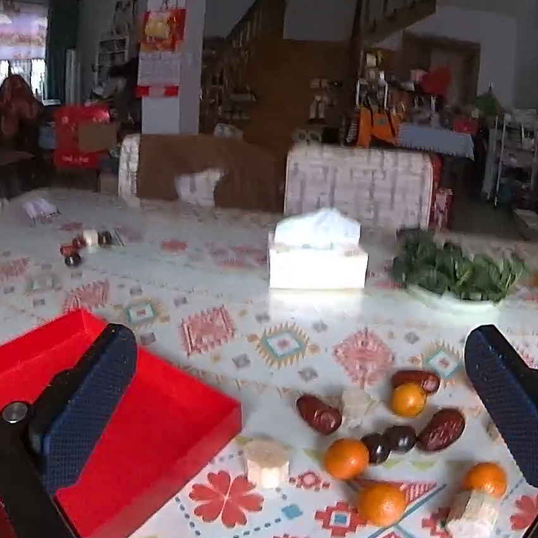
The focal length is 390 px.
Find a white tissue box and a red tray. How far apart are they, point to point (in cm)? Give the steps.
White tissue box: pixel (294, 267), depth ≈ 53.0 cm
Red tray: pixel (171, 421), depth ≈ 29.1 cm
Offset in the image plane ≈ 14.9 cm
Depth offset = 53.0 − 29.1 = 23.9 cm
Straight-line distance = √(offset in the image plane² + depth offset²) = √(14.9² + 23.9²) = 28.2 cm
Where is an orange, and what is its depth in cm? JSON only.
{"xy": [382, 501], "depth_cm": 20.2}
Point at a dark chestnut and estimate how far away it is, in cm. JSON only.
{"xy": [399, 435], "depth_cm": 27.3}
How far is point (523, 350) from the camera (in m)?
0.410
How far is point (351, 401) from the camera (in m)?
0.300
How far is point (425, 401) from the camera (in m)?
0.311
